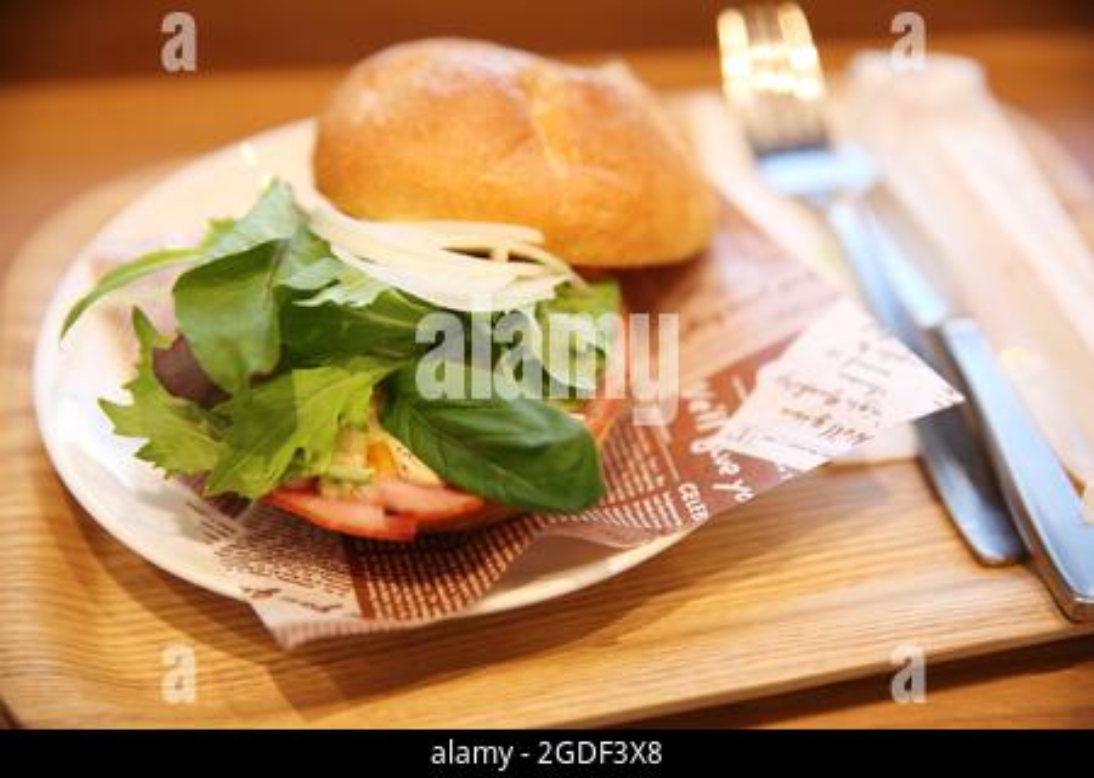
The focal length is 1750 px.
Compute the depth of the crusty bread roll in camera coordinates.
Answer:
49.4 cm
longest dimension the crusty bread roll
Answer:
11.4 cm
